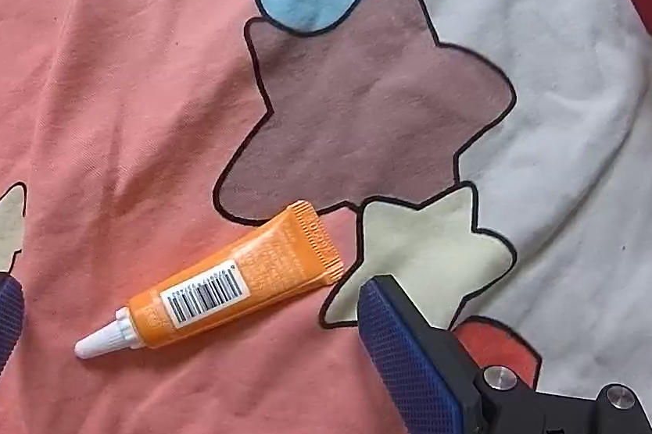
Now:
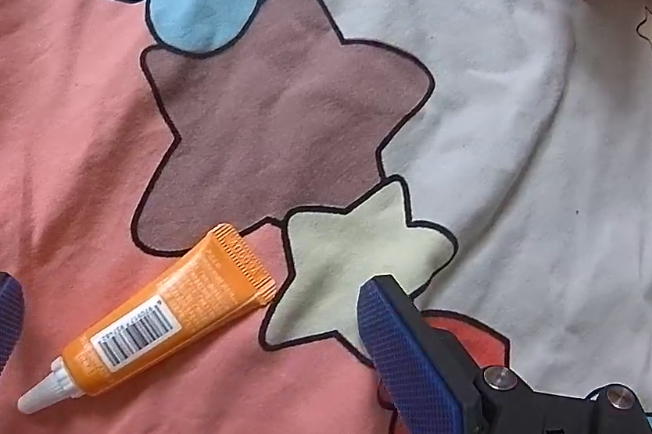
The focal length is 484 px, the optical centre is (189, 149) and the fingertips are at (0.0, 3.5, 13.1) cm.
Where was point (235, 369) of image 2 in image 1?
[291, 341]
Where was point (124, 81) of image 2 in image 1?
[225, 48]
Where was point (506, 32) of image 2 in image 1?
[586, 62]
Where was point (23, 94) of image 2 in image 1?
[120, 45]
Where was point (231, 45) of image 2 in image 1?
[332, 29]
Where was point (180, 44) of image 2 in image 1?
[283, 20]
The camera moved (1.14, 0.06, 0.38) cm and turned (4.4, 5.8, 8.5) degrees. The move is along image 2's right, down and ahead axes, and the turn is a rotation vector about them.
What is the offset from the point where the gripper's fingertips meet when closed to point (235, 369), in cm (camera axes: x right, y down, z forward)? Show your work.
Same point in image 1: (291, 341)
Lens distortion: too large to triangulate
Estimated depth ≈ 11.5 cm
Right of the camera ≈ 1.2 cm
Down from the camera ≈ 5.7 cm
From the fingertips = (right, down, depth) − fingertips = (1.2, 5.7, 11.5) − (0.0, 3.5, 13.1) = (1.2, 2.2, -1.6) cm
Would closing now pinch that exact spot? maybe
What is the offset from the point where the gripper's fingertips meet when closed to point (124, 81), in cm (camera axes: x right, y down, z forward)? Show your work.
Same point in image 1: (225, 48)
Lens distortion: small
Corrected for the turn = (225, 48) rotated by (-4.4, -5.8, -8.5) degrees = (164, 86)
Parallax in x = 164 − 124 = 40 px
Pixels from centre = 164 − 189 = -25 px
Depth = (focal length × move right − pixels from centre × move ahead) ÷ parallax = (484 × 1.14 − (-25) × 0.38) ÷ 40 = (551.76 − (-9.5)) ÷ 40 = 561.26 ÷ 40 = 14.0 cm
Right of the camera = (x − centre x) × depth ÷ focal length = (124 − 189) × 14.0 ÷ 484 = -1.9 cm
Down from the camera = (y − centre y) × depth ÷ focal length = (81 − 149) × 14.0 ÷ 484 = -2.0 cm
From the fingertips = (right, down, depth) − fingertips = (-1.9, -2.0, 14.0) − (0.0, 3.5, 13.1) = (-1.9, -5.5, 0.9) cm
Would closing now pinch that exact spot? no
